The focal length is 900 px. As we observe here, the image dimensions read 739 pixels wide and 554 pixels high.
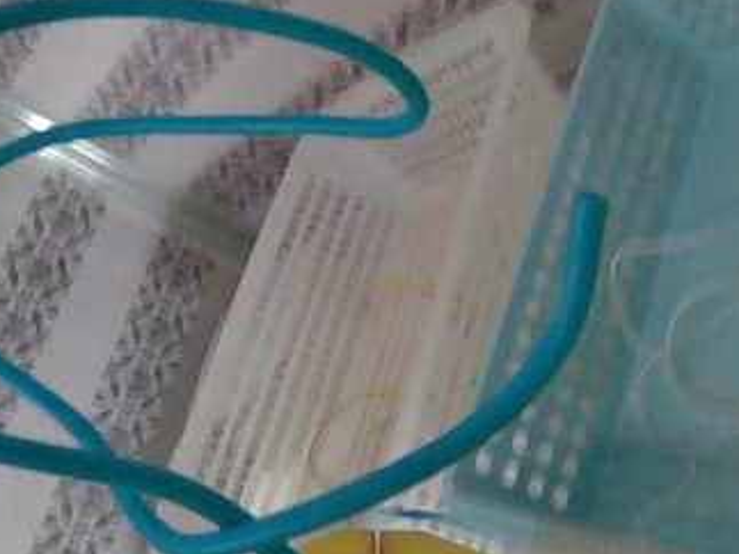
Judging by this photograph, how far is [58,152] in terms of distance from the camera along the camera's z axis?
900 millimetres

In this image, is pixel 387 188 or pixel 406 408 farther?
pixel 387 188

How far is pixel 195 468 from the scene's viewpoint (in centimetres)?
60.4

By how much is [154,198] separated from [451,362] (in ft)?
1.96

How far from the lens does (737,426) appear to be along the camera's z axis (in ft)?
1.26

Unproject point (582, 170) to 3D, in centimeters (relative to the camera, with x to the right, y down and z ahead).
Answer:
(10.6, -5.3, 44.7)

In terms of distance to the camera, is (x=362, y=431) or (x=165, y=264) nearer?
(x=362, y=431)

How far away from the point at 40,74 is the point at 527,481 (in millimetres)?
629

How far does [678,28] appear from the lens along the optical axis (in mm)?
472

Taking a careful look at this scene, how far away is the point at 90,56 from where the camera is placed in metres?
0.79

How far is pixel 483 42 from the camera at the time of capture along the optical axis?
0.54 metres

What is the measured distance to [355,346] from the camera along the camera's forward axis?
665 millimetres

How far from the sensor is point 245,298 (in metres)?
0.65

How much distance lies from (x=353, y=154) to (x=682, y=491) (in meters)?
0.38

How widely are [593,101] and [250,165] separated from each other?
0.49m

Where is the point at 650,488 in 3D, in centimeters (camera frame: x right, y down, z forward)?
(12.6, 9.5, 40.7)

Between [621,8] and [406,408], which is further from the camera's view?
[621,8]
